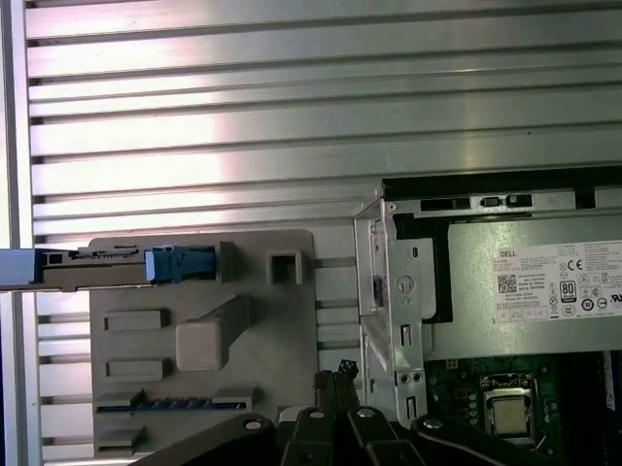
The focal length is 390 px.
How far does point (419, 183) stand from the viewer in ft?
0.671

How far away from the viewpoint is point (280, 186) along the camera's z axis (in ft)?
1.236

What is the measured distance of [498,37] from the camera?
14.78 inches

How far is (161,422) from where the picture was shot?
36.3cm

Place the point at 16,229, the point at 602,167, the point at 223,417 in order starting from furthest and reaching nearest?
the point at 16,229, the point at 223,417, the point at 602,167

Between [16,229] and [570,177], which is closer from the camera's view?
[570,177]

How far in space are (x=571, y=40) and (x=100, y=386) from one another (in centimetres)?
56.8

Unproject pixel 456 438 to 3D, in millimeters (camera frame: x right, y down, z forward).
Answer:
(41, 56, 106)

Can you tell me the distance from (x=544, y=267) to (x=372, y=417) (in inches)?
6.12

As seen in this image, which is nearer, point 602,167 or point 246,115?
point 602,167

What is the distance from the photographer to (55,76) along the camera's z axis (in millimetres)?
385

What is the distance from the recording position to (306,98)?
1.240 ft

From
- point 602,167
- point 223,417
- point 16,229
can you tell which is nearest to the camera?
point 602,167

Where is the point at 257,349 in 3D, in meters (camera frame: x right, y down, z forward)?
(-0.050, 0.106, 0.366)

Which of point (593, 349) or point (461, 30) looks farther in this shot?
point (461, 30)

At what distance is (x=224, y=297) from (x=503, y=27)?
0.380 m

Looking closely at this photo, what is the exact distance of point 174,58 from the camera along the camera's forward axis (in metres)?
0.381

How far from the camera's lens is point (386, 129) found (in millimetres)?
376

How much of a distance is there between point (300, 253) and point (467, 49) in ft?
0.857

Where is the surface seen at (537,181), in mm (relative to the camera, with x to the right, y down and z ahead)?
(122, -31, 204)

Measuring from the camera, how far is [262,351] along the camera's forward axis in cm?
36.6

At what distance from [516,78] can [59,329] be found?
514mm

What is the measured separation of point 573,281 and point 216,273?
0.257 metres
